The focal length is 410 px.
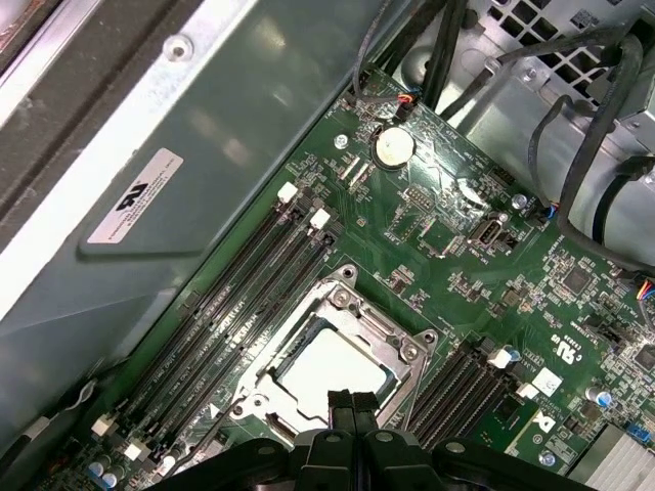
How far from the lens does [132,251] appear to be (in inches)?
4.98

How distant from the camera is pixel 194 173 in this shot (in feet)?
0.42

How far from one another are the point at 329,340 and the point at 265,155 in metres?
0.10

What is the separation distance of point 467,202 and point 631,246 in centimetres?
10.6

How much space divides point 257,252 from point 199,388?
0.259 feet

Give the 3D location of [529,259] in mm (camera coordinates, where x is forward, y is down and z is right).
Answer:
(218, 5, 110)

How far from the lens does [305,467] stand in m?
0.09

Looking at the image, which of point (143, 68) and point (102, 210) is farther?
point (102, 210)

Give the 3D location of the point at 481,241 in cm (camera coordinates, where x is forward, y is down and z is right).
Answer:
(20.4, -0.4, 7.8)

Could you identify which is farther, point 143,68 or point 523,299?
point 523,299

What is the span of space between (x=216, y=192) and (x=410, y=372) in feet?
0.44

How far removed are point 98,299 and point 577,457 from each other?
0.25 metres

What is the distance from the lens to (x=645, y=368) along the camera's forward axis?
0.720 ft

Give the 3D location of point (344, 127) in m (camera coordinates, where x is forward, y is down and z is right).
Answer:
(0.215, -0.066, 0.009)

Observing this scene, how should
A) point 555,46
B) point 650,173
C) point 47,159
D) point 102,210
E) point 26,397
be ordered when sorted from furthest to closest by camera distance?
point 650,173, point 555,46, point 26,397, point 102,210, point 47,159

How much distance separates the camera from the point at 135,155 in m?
0.07

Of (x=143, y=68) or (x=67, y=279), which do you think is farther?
(x=67, y=279)

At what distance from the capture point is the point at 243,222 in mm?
214

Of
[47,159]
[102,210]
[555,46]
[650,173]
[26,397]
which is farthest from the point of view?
[650,173]

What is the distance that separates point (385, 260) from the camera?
0.22 metres

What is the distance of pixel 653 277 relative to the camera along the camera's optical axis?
208mm

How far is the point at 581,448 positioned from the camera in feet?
0.72

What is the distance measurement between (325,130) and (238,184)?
0.06 m
